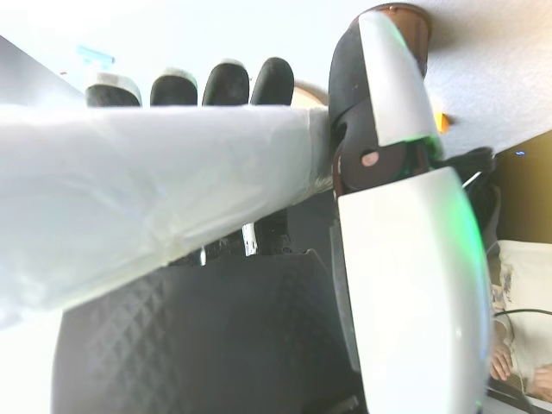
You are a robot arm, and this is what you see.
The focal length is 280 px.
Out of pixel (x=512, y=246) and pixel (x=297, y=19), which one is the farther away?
Pixel (x=512, y=246) is farther.
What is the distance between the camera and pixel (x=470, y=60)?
About 22.8 centimeters.
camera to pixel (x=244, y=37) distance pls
Roughly 24.0 centimeters from the viewpoint.
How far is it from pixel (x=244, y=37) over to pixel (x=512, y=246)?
About 126.0 centimeters, straight-line.
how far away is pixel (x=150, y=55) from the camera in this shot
Its depth is about 26.8 centimeters.
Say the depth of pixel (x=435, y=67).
Pixel (x=435, y=67) sits about 24.4 centimeters away.
